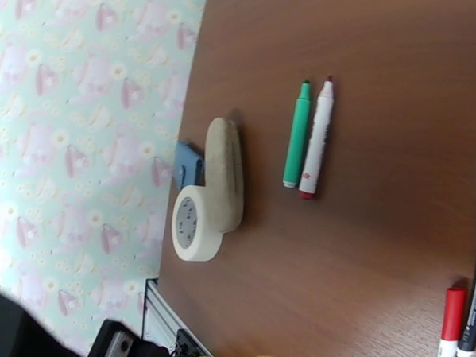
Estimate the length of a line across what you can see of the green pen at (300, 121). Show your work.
Physical size ≈ 12.1 cm
Opposite edges: (290, 187), (308, 80)
Apparent size = √((308 - 290)² + (187 - 80)²) = 109 px
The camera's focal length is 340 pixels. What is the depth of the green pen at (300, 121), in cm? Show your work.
Distance = focal length · physical size / apparent size = 340 · 12.1 / 109 = 37.7 cm
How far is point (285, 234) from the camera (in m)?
0.38
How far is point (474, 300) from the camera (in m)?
0.18
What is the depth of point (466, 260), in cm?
20.2
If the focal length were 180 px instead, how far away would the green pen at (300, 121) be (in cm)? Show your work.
Distance = focal length · physical size / apparent size = 180 · 12.1 / 109 = 20.0 cm
